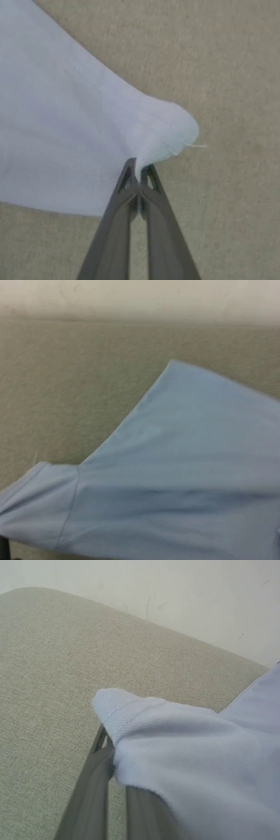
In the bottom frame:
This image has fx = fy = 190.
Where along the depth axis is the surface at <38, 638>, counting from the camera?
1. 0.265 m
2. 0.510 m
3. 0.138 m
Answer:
1
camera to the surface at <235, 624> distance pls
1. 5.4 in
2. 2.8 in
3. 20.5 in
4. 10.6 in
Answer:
3
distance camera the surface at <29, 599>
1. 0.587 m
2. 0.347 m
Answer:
2
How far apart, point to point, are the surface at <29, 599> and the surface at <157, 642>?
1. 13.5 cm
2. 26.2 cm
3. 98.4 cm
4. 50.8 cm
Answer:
2
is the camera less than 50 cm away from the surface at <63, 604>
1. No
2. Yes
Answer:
2
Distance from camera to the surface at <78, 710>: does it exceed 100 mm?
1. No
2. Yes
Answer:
2
